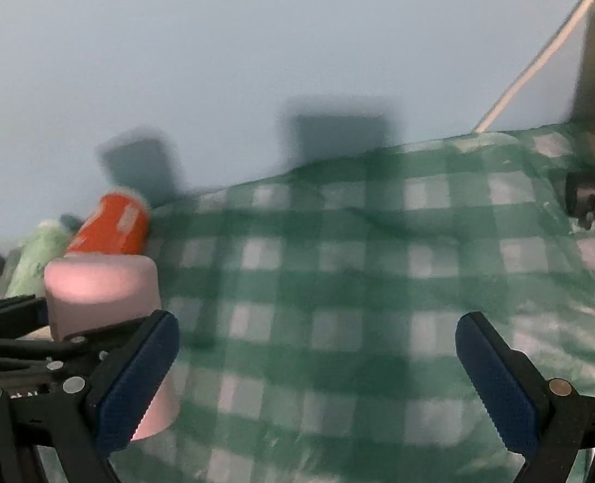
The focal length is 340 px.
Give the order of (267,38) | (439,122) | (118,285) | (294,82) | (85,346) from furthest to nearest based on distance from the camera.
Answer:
(439,122) → (294,82) → (267,38) → (118,285) → (85,346)

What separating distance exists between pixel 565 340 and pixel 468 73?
0.205 meters

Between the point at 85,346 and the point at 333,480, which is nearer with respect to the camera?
the point at 85,346

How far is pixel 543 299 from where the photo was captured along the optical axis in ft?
0.589

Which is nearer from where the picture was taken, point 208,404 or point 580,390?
point 580,390

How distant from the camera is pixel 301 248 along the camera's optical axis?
26.9 centimetres

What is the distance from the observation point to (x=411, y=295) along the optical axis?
219 millimetres

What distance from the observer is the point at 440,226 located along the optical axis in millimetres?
234

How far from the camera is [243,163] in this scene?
1.020 feet

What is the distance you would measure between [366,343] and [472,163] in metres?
0.167

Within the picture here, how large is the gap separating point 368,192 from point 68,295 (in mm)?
228

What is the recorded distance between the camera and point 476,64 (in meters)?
0.200

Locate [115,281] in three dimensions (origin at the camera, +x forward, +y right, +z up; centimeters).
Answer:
(15.1, -9.1, -2.1)

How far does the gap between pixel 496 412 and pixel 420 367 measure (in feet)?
0.420

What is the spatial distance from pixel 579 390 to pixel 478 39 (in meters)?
0.250

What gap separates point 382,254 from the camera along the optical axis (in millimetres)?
241

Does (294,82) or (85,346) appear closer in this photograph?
(85,346)

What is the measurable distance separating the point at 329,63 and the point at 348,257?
14.4 centimetres

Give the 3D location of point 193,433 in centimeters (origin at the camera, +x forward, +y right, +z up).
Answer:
(22.3, -8.2, -15.0)

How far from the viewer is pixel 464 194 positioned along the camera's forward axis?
0.779 feet

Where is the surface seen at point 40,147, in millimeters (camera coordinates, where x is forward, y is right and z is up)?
(281, -287, 98)

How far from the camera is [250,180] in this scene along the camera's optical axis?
0.332m

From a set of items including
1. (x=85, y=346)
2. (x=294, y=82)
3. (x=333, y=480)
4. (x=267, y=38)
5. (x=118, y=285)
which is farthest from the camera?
(x=294, y=82)
